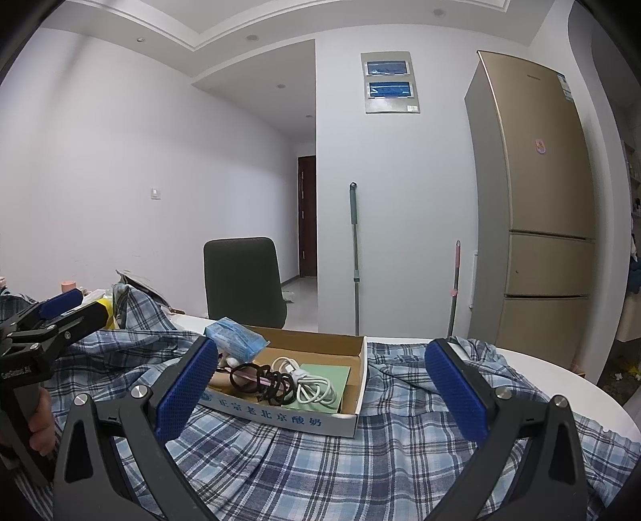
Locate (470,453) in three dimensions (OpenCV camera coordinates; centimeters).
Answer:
(16.1, 19.8, 16.8)

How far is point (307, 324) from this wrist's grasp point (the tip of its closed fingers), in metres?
2.492

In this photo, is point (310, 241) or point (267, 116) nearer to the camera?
point (267, 116)

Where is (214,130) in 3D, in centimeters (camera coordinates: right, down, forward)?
(-110.0, -142.7, 211.6)

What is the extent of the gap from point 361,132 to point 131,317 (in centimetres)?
144.3

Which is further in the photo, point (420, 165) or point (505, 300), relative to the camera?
point (420, 165)

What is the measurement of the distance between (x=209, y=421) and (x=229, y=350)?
0.099 meters

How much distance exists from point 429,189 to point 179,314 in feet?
4.345

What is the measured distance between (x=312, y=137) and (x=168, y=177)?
289.8 centimetres

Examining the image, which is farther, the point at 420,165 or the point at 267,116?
the point at 267,116

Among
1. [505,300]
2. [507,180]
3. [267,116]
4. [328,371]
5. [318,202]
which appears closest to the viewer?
[328,371]

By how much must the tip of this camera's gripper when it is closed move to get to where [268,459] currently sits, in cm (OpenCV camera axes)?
(-5.4, 16.0, 6.2)

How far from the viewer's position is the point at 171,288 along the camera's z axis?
185.1cm

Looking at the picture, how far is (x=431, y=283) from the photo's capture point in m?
1.318

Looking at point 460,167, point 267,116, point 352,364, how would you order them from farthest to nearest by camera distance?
point 267,116 > point 460,167 > point 352,364

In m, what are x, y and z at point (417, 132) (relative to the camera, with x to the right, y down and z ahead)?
(0.569, -0.786, 1.198)

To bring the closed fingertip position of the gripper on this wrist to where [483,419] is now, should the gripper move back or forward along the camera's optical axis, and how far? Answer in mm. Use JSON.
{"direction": "back", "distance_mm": 78}

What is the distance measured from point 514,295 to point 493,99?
2.662 ft

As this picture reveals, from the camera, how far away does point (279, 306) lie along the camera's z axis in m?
1.307

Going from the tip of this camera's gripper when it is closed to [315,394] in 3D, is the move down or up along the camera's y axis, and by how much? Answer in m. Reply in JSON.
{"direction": "down", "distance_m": 0.113}

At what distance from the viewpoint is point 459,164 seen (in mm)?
1152

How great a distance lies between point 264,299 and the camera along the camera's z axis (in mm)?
1222

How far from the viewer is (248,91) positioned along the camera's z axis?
6.805 feet

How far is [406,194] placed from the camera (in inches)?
50.72

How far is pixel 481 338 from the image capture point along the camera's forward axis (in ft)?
3.322

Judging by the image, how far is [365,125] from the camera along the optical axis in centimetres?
128.9

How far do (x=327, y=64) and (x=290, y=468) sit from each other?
1.926m
